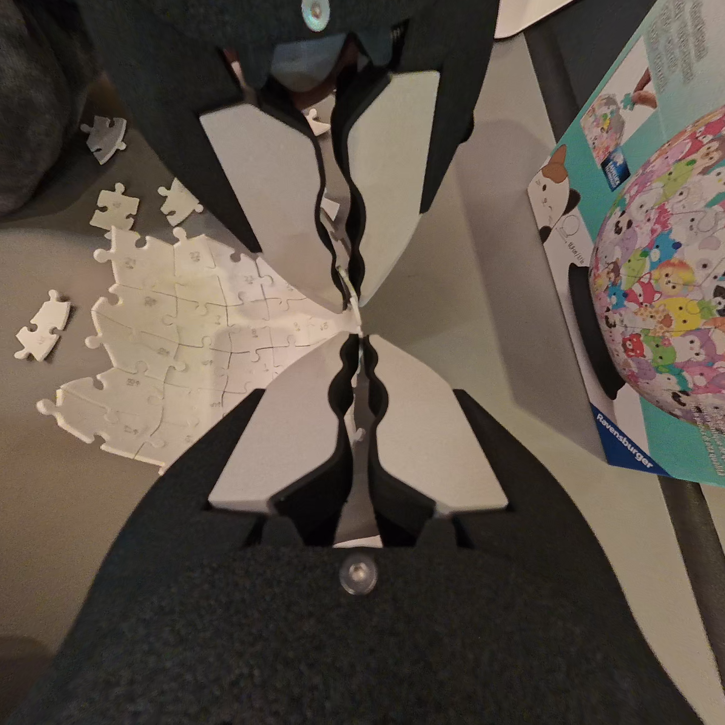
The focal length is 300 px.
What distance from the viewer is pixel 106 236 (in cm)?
20.6

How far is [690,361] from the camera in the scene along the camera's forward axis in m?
0.13

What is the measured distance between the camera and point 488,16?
0.243 ft

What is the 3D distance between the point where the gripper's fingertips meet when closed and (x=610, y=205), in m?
0.14

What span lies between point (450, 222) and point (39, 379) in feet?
0.94

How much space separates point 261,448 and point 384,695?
1.97 inches

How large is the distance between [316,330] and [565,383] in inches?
6.25

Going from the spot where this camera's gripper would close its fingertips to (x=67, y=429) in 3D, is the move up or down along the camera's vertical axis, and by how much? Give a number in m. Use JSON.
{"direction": "down", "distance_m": 0.036}

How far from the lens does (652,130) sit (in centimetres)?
12.9

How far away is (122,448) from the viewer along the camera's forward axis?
12.5cm

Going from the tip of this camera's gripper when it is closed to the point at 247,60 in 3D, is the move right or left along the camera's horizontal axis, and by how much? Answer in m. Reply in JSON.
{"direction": "left", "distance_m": 0.025}

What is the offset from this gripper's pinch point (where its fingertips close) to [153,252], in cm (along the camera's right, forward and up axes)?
(-10.2, 0.6, 4.3)

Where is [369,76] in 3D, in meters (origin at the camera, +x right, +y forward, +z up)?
(0.002, 0.083, 0.078)

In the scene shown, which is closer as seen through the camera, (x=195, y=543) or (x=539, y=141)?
(x=195, y=543)

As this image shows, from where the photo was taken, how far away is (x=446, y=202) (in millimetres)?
215

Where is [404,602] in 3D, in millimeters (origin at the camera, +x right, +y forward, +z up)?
(6, 46, -36)

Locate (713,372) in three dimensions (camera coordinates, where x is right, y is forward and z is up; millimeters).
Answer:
(139, 121, -4)

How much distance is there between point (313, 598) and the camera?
46 mm

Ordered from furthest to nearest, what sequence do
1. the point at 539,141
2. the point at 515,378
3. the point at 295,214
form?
1. the point at 539,141
2. the point at 515,378
3. the point at 295,214

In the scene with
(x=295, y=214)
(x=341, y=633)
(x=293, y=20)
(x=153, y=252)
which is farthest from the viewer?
(x=153, y=252)

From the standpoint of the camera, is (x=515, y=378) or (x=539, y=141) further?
(x=539, y=141)

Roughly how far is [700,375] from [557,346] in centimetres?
7.4

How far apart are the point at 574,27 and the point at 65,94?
1.198 ft

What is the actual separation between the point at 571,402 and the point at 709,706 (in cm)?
16.7

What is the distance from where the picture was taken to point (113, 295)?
200 mm

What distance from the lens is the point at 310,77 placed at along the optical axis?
0.09 m

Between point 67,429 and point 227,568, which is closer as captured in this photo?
point 227,568
